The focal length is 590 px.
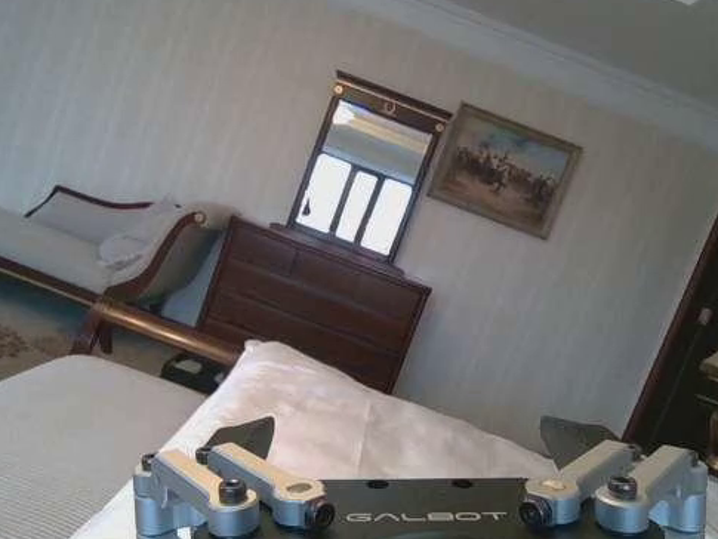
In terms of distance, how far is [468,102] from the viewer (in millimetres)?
3605

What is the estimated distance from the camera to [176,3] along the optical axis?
3.618 m

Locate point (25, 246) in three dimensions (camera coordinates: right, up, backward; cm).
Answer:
(-166.8, 11.2, -297.4)

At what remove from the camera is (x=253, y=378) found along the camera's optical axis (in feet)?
4.639

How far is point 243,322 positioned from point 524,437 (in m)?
1.932

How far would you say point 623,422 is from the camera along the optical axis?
366.8cm

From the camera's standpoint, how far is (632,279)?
363.6 centimetres

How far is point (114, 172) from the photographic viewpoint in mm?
3673

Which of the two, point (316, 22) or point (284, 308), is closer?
point (284, 308)

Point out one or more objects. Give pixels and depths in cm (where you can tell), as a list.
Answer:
- mirror [367, 187]
- dark dresser [314, 302]: 322.7 cm

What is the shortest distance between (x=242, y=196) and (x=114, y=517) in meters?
3.066

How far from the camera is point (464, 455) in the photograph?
137.5cm

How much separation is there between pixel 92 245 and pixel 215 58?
1.340 metres

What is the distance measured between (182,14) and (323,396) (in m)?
3.035

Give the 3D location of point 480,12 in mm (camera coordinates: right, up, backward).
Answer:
(716, 1509, -3472)

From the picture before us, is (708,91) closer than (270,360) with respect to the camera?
No

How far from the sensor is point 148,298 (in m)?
3.131

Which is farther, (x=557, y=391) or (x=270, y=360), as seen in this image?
(x=557, y=391)
